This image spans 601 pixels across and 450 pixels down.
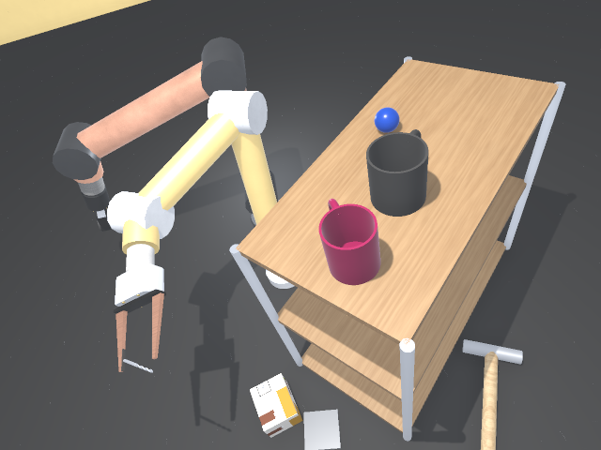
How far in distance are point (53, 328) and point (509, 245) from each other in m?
1.228

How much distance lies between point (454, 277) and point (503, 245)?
35.2 centimetres

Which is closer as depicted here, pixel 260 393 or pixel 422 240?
pixel 422 240

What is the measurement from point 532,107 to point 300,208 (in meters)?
0.398

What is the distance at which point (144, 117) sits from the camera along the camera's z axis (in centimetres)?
84.8

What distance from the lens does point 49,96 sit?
2055mm

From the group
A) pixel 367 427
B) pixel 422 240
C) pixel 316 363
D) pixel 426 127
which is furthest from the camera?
pixel 316 363

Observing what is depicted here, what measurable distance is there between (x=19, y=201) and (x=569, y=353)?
181.0cm

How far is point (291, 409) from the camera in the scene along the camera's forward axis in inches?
31.48

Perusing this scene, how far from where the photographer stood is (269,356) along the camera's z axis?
93.9cm

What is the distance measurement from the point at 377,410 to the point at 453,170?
20.21 inches

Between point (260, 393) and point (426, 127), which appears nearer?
point (426, 127)

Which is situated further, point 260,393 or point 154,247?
point 260,393

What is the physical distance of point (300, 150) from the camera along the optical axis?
54.41 inches

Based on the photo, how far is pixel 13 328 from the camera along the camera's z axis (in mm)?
1148

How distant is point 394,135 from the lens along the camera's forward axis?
53.0cm

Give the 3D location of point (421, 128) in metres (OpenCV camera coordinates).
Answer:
(0.195, -0.155, 0.646)

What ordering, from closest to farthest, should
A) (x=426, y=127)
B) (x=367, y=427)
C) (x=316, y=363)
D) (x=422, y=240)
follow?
(x=422, y=240) < (x=426, y=127) < (x=367, y=427) < (x=316, y=363)

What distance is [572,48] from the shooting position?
1.428 m

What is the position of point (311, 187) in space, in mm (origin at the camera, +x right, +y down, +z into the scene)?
(17, -58, 615)

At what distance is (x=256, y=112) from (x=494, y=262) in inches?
26.02

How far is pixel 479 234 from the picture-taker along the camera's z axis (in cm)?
75.8

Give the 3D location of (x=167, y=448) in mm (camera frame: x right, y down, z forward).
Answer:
(-284, 479, 857)
